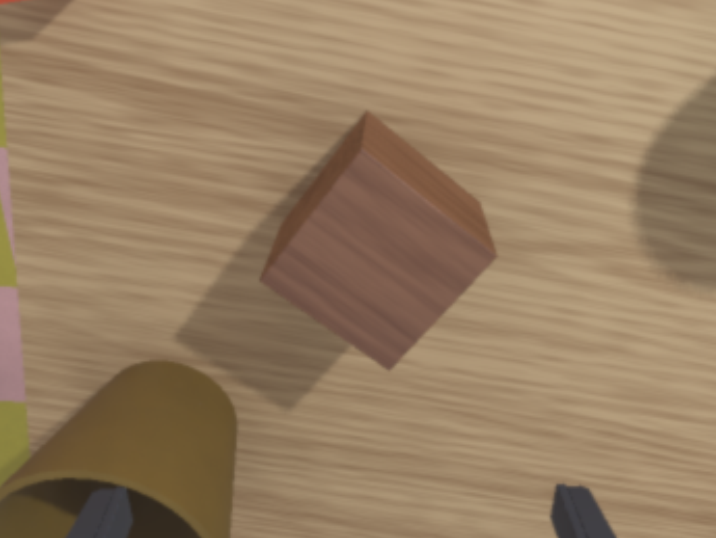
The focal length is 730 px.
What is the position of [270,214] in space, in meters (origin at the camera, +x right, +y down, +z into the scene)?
(-0.032, -0.019, 0.274)

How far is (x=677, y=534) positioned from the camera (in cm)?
32.6

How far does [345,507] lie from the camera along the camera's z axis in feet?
1.076

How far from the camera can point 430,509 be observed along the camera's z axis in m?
0.326

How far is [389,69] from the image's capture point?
9.93 inches

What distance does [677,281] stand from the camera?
277mm

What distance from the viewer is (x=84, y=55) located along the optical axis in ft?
0.836

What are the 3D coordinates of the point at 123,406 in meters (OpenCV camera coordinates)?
(-0.085, 0.050, 0.258)

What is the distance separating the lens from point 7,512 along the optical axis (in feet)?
0.796

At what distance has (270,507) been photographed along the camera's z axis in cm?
33.0

